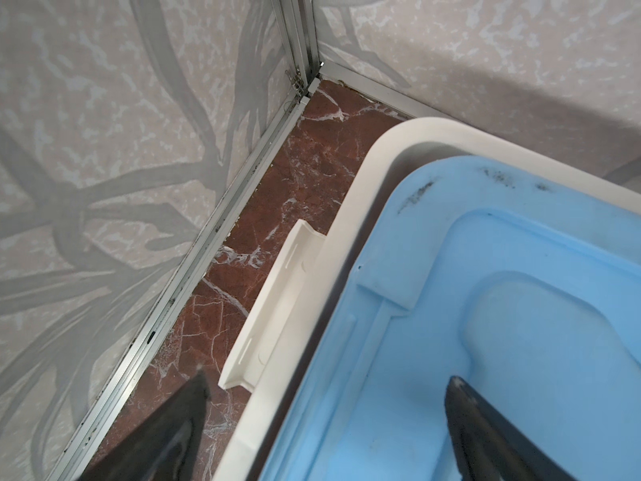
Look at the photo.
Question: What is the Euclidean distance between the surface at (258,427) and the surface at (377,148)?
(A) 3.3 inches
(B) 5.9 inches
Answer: B

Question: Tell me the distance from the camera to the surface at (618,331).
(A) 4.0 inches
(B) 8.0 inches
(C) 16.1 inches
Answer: A

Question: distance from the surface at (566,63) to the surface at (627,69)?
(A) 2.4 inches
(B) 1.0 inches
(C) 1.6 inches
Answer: C

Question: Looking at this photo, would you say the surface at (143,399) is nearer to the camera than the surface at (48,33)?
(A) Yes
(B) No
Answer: B

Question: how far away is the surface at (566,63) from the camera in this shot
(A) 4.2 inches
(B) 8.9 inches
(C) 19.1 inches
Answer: B

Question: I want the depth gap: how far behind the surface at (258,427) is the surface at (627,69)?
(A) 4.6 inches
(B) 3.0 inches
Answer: B

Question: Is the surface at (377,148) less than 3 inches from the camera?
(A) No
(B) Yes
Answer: A

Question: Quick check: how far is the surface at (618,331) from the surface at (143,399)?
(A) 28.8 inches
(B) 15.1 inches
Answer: B

